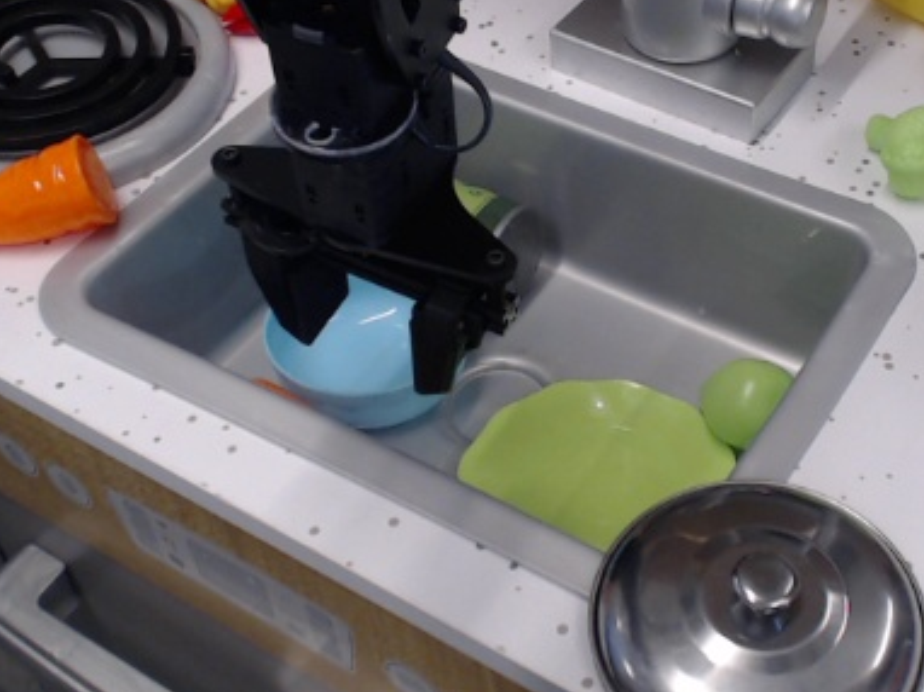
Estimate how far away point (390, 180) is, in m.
0.418
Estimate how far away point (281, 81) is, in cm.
39.1
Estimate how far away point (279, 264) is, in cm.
45.5
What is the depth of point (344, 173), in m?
0.411
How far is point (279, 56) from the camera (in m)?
0.384
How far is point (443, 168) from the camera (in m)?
0.451
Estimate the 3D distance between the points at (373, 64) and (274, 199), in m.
0.079
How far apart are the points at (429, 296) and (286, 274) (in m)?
0.054
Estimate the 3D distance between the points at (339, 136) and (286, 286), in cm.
8.5
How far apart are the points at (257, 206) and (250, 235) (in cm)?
0.9
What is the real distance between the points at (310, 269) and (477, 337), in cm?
5.8
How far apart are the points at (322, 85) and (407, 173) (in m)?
0.047
